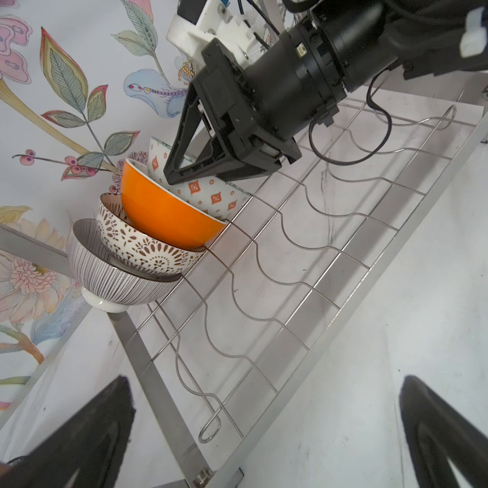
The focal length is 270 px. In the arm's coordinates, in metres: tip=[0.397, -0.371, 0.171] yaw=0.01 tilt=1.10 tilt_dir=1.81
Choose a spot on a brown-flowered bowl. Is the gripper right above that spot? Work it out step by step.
Brown-flowered bowl: pixel (142, 245)
Spot straight below the gripper: (345, 414)
Error right in the image ≈ -0.138 m
Error up in the image ≈ 0.117 m
Image right, in the arm's axes = (cos(yaw), sin(yaw)) = (cos(0.01), sin(0.01)) = (1.000, 0.010)
Image up, in the arm's axes = (-sin(yaw), cos(yaw)) = (-0.010, 1.000)
Move = error right × image right + error up × image up = -0.138 × (1.000, 0.010) + 0.117 × (-0.010, 1.000) = (-0.139, 0.116) m
Goal = tip + move = (0.397, -0.371) + (-0.139, 0.116) = (0.258, -0.255) m
Distance to move = √((-0.139)² + 0.116²) = 0.181 m
Lined up (within 0.02 m)? 0.181 ≥ 0.02, so no
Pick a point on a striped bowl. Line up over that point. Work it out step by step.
Striped bowl: pixel (117, 279)
Spot straight below the gripper: (345, 414)
Error right in the image ≈ -0.161 m
Error up in the image ≈ 0.094 m
Image right, in the arm's axes = (cos(yaw), sin(yaw)) = (cos(0.01), sin(0.01)) = (1.000, 0.010)
Image up, in the arm's axes = (-sin(yaw), cos(yaw)) = (-0.010, 1.000)
Move = error right × image right + error up × image up = -0.161 × (1.000, 0.010) + 0.094 × (-0.010, 1.000) = (-0.162, 0.092) m
Goal = tip + move = (0.397, -0.371) + (-0.162, 0.092) = (0.235, -0.279) m
Distance to move = √((-0.162)² + 0.092²) = 0.186 m
Lined up before the move (within 0.02 m)? 0.186 ≥ 0.02, so no
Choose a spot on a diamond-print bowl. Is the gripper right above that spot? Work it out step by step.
Diamond-print bowl: pixel (214, 196)
Spot straight below the gripper: (345, 414)
Error right in the image ≈ -0.079 m
Error up in the image ≈ 0.164 m
Image right, in the arm's axes = (cos(yaw), sin(yaw)) = (cos(0.01), sin(0.01)) = (1.000, 0.010)
Image up, in the arm's axes = (-sin(yaw), cos(yaw)) = (-0.010, 1.000)
Move = error right × image right + error up × image up = -0.079 × (1.000, 0.010) + 0.164 × (-0.010, 1.000) = (-0.081, 0.163) m
Goal = tip + move = (0.397, -0.371) + (-0.081, 0.163) = (0.316, -0.208) m
Distance to move = √((-0.081)² + 0.163²) = 0.182 m
Lined up (within 0.02 m)? 0.182 ≥ 0.02, so no
